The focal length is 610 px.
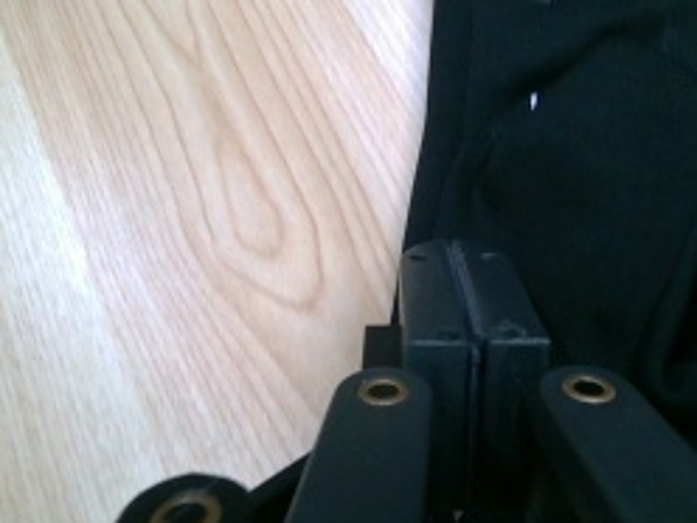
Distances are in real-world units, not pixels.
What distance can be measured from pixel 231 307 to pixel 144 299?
0.018 metres

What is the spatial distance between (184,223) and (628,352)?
3.51 inches

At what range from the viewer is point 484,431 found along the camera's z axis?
0.074 meters

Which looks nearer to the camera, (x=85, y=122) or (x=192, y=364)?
(x=192, y=364)

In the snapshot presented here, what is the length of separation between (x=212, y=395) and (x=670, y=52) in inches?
4.60

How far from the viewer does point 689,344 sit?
9.4 cm

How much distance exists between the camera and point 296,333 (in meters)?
0.119

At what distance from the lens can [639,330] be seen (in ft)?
0.312

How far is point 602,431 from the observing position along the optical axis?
0.195ft

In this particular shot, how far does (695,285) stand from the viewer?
96 mm

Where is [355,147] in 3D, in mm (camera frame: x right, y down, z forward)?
(2, -25, 133)

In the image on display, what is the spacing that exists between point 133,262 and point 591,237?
0.293ft

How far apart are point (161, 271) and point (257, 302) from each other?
2.1 centimetres

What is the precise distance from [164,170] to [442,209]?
63mm

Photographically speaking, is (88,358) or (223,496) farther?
(88,358)

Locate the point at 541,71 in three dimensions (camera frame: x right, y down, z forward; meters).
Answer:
(0.041, -0.040, 0.125)

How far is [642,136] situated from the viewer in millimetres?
112

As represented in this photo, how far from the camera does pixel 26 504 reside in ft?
0.373

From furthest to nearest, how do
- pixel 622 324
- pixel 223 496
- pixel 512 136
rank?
pixel 512 136 > pixel 622 324 > pixel 223 496

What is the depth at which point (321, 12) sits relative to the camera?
0.147 metres

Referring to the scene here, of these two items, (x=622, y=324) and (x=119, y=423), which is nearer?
(x=622, y=324)

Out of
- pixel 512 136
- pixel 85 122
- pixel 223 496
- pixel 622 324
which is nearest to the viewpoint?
pixel 223 496

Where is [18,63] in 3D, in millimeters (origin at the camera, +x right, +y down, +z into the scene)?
(-78, -47, 150)
